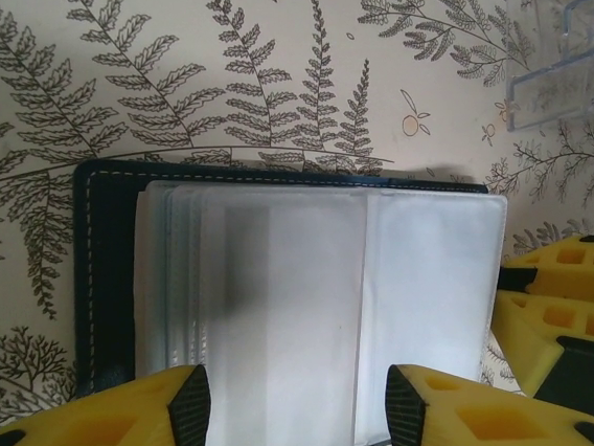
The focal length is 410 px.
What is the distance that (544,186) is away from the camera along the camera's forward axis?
0.216 m

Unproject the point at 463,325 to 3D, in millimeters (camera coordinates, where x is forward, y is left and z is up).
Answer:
(164, -68, -41)

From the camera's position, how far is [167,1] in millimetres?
106

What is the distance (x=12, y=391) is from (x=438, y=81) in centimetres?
17.2

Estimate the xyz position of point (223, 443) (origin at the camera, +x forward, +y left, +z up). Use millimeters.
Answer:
(113, 21, -63)

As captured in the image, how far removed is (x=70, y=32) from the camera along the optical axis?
0.095 m

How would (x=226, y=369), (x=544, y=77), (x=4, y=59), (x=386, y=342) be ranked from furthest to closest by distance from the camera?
(x=544, y=77) > (x=386, y=342) > (x=226, y=369) > (x=4, y=59)

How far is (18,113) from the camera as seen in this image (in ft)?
0.297

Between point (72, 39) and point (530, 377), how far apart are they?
18.5 cm

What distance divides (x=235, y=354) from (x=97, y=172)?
0.198 feet

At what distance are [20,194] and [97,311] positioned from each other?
3.3 centimetres

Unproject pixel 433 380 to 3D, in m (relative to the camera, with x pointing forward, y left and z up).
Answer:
(0.079, -0.027, -0.031)

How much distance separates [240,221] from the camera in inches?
4.30

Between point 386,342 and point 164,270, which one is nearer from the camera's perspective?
point 164,270

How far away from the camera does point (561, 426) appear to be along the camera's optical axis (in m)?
0.061

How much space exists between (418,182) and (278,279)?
0.077 m

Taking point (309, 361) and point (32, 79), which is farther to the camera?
point (309, 361)

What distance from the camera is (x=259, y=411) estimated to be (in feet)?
0.389

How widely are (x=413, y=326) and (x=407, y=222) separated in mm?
39

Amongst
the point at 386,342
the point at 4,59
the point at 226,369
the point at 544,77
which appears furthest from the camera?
the point at 544,77

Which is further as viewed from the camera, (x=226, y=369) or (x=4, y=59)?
(x=226, y=369)

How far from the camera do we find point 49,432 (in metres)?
0.061

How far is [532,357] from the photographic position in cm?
15.1
